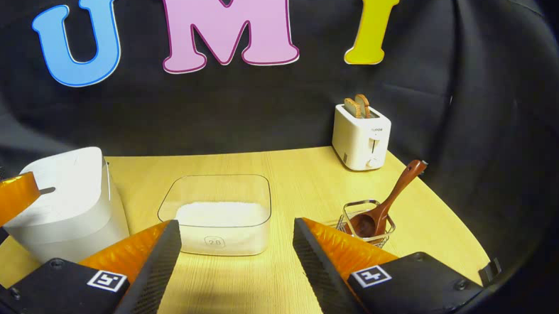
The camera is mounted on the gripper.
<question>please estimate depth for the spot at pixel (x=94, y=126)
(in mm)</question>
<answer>Looks like 562 millimetres.</answer>
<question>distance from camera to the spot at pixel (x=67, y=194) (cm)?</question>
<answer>It's roughly 26.4 centimetres from the lens.</answer>
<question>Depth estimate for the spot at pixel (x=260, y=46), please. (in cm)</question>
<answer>The depth is 51.5 centimetres.</answer>
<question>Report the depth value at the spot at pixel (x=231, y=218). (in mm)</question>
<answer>Depth: 465 millimetres.</answer>
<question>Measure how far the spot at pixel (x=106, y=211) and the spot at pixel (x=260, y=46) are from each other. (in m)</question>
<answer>The distance is about 0.540 metres.</answer>
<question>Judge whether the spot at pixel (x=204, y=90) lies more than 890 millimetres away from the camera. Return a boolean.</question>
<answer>False</answer>
